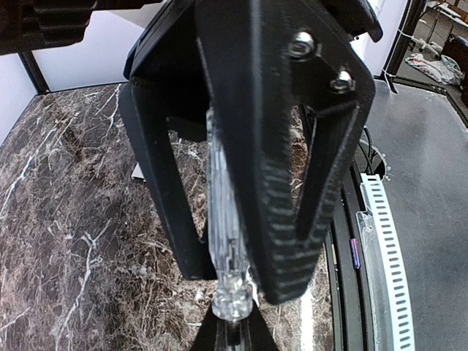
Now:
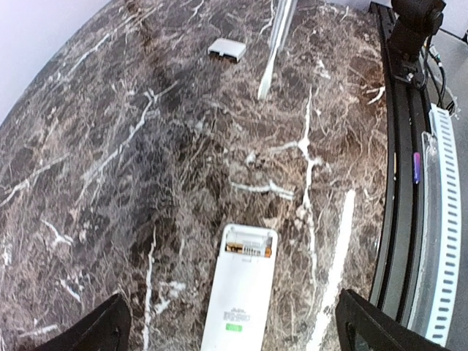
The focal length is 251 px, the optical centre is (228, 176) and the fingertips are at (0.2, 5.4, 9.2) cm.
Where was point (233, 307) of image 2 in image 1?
out of view
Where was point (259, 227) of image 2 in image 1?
out of view
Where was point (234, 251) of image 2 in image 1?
out of view
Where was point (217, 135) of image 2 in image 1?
[162, 278]
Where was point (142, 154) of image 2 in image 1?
[100, 307]
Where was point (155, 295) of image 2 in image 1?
out of view
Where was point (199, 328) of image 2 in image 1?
out of view
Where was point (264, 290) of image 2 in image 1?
out of view
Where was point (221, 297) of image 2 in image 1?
out of view
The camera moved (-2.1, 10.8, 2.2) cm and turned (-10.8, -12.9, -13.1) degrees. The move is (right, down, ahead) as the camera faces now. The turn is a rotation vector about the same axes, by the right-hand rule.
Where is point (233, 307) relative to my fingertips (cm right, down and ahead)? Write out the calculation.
In image 1: out of view, so can't triangulate
Depth by eye ≈ 20.8 cm
Right of the camera ≈ 0.5 cm
Down from the camera ≈ 11.9 cm
Offset = (right, down, depth) - fingertips = (0.5, 11.9, 20.8) - (0.2, 5.4, 9.2) = (0.3, 6.5, 11.6) cm
Is that point where the fingertips would close? no
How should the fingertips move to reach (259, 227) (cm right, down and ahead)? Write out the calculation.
In image 1: out of view, so can't triangulate
Depth by eye ≈ 24.3 cm
Right of the camera ≈ 3.1 cm
Down from the camera ≈ 5.1 cm
Offset = (right, down, depth) - fingertips = (3.1, 5.1, 24.3) - (0.2, 5.4, 9.2) = (2.9, -0.3, 15.1) cm
Is that point where the fingertips would close? no
